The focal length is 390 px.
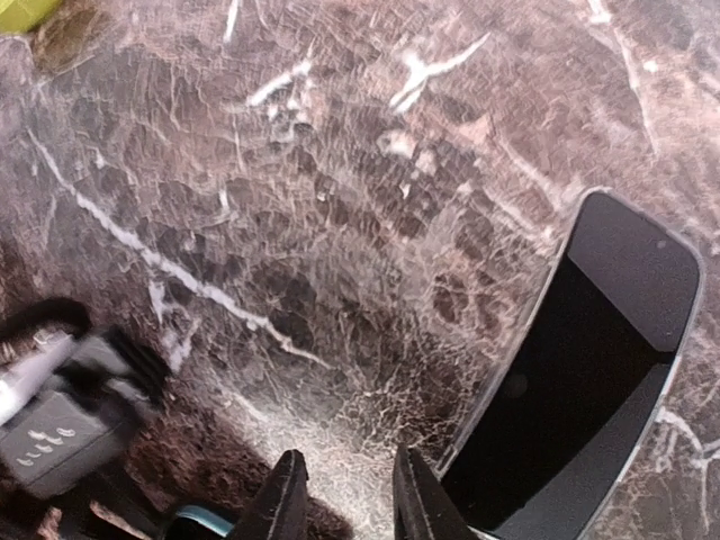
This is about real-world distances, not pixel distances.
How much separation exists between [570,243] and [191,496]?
0.198 meters

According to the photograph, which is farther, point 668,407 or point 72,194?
point 72,194

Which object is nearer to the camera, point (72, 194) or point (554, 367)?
point (554, 367)

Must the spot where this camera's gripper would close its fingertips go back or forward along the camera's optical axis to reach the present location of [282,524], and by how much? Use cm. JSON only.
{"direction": "back", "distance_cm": 3.2}

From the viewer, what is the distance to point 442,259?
0.494 feet

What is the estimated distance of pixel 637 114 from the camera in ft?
0.486

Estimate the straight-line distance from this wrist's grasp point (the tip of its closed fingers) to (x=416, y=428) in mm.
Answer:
55

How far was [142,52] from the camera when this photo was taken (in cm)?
19.9

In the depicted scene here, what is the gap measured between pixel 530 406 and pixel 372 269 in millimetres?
82

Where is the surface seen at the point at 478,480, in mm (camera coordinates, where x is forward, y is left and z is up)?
(125, -49, -79)

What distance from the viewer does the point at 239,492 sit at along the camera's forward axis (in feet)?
0.476

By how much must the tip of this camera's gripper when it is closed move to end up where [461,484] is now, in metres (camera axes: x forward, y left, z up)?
(0.032, -0.042, -0.028)

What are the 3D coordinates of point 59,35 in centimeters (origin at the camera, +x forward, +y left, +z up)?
(22.7, 25.4, 20.6)

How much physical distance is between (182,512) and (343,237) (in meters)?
0.142

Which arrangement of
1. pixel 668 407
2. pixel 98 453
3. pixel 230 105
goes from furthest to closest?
1. pixel 230 105
2. pixel 668 407
3. pixel 98 453

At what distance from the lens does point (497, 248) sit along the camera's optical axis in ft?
0.486

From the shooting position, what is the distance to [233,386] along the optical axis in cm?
15.4

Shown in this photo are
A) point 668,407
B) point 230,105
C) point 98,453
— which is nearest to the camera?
point 98,453

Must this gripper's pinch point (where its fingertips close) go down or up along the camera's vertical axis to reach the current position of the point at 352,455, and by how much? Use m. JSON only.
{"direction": "down", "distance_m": 0.021}

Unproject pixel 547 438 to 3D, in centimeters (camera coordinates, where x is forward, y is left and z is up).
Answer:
(12.4, -7.5, -6.3)

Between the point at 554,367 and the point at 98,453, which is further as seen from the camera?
the point at 554,367

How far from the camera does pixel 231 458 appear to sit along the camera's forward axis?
14.8cm

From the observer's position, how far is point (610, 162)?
5.77 inches

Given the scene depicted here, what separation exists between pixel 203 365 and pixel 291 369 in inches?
1.61

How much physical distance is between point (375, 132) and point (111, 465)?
186 millimetres

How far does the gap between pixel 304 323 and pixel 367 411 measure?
1.70 inches

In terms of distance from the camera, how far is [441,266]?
5.92 inches
